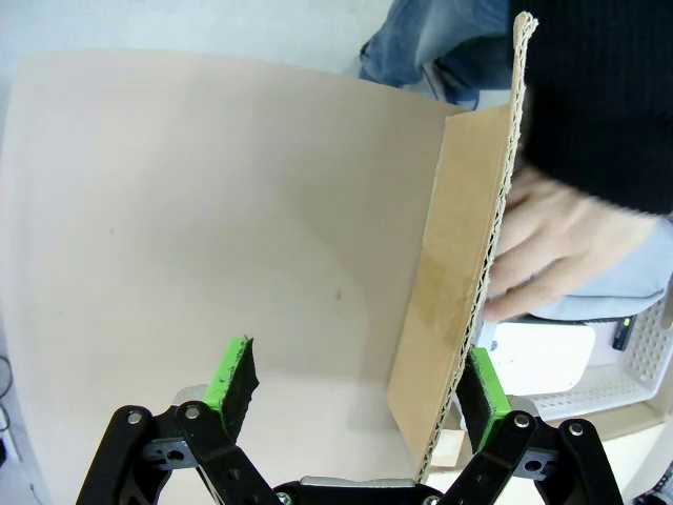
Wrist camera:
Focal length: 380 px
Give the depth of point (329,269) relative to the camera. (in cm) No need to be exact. roughly 31cm
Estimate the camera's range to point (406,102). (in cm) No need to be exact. roughly 29cm
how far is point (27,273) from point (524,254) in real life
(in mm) roughly 393mm
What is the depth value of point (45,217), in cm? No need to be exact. roughly 26cm
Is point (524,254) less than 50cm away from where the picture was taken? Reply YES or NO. YES
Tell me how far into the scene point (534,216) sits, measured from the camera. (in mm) roughly 198mm
